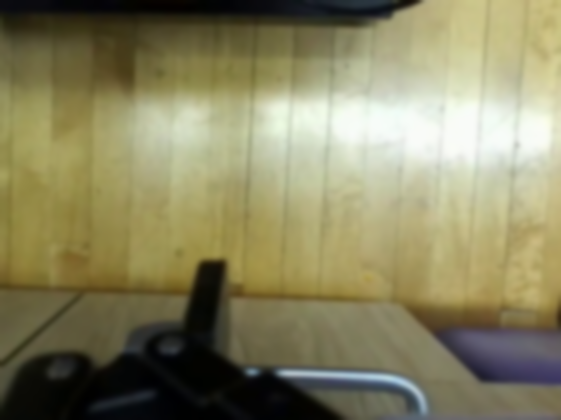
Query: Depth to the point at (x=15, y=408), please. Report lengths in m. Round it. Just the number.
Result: 0.10
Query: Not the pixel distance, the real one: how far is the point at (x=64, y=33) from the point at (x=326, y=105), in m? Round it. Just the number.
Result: 0.40
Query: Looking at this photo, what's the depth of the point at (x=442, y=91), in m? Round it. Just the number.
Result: 0.94
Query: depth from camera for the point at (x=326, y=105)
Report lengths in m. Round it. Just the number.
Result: 0.93
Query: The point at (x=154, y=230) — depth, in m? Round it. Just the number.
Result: 0.93
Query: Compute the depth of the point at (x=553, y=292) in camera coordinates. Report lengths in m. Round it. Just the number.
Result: 0.98
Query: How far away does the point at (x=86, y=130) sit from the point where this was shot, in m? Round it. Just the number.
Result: 0.91
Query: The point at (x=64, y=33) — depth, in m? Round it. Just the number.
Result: 0.90
